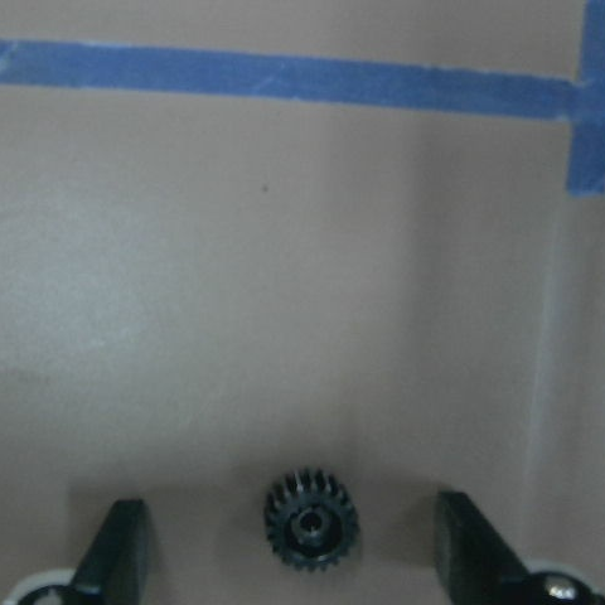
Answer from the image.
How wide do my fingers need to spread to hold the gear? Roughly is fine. around 2 cm
